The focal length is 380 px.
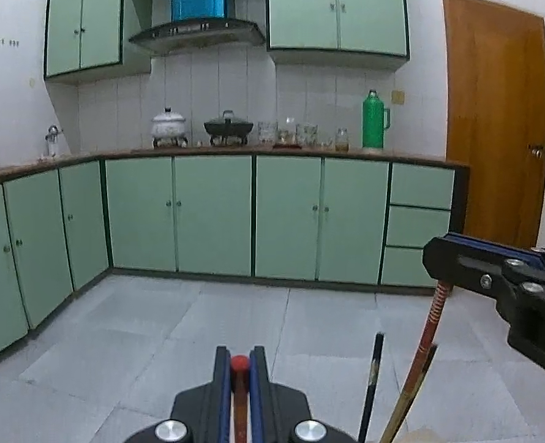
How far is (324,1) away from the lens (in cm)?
184.9

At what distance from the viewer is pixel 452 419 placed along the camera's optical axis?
1.06 metres

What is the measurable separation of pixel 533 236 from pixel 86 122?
140.29 inches

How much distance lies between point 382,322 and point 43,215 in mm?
1731

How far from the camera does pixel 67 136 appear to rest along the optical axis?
98.10 inches

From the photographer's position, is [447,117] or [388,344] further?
[447,117]

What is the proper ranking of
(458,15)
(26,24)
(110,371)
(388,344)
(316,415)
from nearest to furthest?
1. (316,415)
2. (110,371)
3. (388,344)
4. (26,24)
5. (458,15)

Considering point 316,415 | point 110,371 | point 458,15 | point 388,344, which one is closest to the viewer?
point 316,415

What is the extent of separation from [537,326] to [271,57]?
2355 mm

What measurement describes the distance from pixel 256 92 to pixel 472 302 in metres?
1.91

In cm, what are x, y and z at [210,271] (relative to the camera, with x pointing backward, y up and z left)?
(-219.8, -29.1, 36.7)

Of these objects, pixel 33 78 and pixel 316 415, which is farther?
pixel 33 78

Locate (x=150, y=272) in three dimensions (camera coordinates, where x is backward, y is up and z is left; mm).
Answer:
(-2313, -317, 777)

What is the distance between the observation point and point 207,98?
2.51 m

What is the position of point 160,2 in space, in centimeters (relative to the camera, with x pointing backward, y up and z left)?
(-236.0, 164.2, 77.1)

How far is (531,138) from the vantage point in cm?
225.7

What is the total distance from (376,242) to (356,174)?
0.39 metres

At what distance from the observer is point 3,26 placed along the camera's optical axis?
166.7 cm

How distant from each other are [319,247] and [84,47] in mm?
1969

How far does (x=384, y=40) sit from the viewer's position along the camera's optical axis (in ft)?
6.10

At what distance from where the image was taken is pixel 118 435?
94.3cm

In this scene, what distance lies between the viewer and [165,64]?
2.48 metres

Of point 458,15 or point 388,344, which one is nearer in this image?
point 388,344
